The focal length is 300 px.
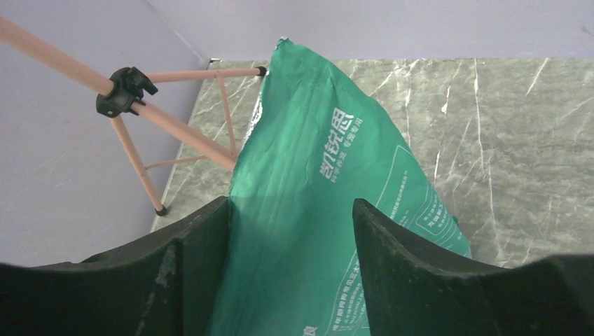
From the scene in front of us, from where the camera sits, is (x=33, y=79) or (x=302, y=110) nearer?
(x=302, y=110)

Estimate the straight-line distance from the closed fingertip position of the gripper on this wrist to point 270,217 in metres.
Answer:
0.019

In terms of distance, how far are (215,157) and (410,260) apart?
1.141 ft

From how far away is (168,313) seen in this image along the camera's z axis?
82mm

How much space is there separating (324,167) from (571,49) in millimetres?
474

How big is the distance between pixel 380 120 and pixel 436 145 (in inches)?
13.01

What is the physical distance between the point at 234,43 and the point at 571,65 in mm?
567

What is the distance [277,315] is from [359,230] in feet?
0.180

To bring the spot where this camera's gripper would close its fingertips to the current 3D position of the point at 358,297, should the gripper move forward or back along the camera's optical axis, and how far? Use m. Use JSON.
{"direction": "forward", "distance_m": 0.028}

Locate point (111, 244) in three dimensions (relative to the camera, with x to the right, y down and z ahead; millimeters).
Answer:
(-364, 149, 574)

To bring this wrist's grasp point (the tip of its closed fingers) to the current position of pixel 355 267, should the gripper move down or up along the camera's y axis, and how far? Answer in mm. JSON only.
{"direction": "down", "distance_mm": 38}

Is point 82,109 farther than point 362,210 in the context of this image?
Yes

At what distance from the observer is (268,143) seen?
0.138m

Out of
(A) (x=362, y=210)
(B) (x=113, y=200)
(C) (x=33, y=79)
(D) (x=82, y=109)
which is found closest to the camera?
(A) (x=362, y=210)

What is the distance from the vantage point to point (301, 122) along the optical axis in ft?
0.468

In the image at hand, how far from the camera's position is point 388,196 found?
0.575 feet

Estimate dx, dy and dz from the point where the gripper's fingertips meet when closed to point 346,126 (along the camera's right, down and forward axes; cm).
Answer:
(2.9, -4.0, 1.1)

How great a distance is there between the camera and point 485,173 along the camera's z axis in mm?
421

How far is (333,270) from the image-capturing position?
16.1 cm

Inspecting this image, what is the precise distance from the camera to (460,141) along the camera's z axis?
44.6cm

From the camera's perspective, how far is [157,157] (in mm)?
639

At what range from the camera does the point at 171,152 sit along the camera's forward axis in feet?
2.200

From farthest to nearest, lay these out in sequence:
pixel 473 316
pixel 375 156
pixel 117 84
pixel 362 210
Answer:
pixel 117 84, pixel 375 156, pixel 362 210, pixel 473 316

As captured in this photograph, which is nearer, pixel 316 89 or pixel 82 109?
pixel 316 89

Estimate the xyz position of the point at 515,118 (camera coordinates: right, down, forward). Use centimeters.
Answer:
(30.3, -6.8, 42.7)

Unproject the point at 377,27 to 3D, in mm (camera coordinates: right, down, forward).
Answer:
(118, -218, 474)

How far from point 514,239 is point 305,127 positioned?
381mm
